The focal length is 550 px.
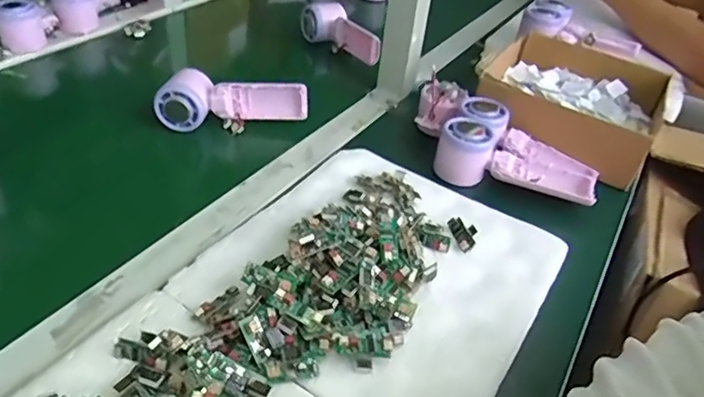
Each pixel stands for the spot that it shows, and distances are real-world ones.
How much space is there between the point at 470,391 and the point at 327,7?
61.2cm

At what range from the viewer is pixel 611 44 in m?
0.802

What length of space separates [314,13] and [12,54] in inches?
16.36

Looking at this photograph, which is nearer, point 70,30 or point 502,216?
point 502,216

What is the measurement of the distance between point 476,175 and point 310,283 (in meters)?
0.250

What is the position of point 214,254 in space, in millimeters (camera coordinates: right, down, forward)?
(-115, 47, 455)

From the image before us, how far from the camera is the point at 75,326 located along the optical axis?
402 mm

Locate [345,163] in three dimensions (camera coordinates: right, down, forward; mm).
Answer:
(-7, -37, 578)

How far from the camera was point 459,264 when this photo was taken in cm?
47.6

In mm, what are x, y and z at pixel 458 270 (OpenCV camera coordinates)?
(92, 62, 471)

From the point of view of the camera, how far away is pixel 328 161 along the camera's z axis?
580 millimetres

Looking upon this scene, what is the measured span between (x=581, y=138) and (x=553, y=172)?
5.7 centimetres

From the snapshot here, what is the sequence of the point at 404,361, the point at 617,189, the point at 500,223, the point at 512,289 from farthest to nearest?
the point at 617,189, the point at 500,223, the point at 512,289, the point at 404,361

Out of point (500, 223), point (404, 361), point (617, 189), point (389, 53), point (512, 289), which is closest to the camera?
point (404, 361)

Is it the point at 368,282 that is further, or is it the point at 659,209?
the point at 659,209

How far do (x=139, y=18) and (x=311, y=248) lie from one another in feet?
1.932

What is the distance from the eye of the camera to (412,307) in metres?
0.405

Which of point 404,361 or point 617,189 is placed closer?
point 404,361

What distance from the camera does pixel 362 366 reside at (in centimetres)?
38.5

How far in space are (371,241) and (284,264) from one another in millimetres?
74

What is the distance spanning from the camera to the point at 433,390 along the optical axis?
384 millimetres

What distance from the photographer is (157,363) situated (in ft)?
1.191

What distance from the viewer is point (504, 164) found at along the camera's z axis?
0.573 meters
